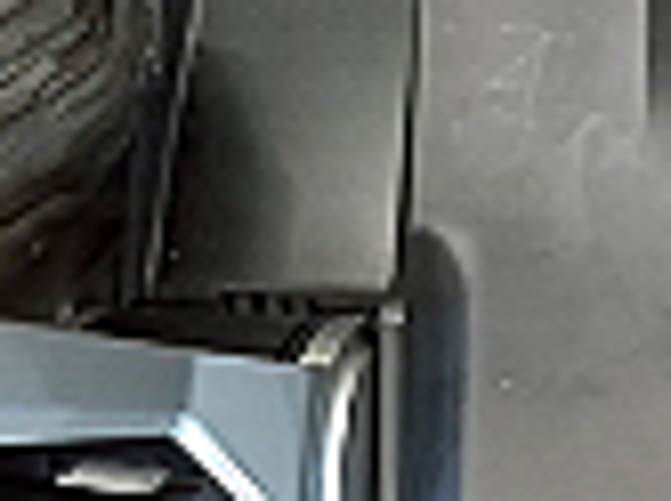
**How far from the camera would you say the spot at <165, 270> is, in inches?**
19.8

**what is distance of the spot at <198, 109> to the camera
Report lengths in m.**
0.520

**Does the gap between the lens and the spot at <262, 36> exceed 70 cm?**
No

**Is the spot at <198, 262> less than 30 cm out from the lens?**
No

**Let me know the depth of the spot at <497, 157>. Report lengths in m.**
0.394

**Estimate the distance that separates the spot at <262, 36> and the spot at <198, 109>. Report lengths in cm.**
6.8

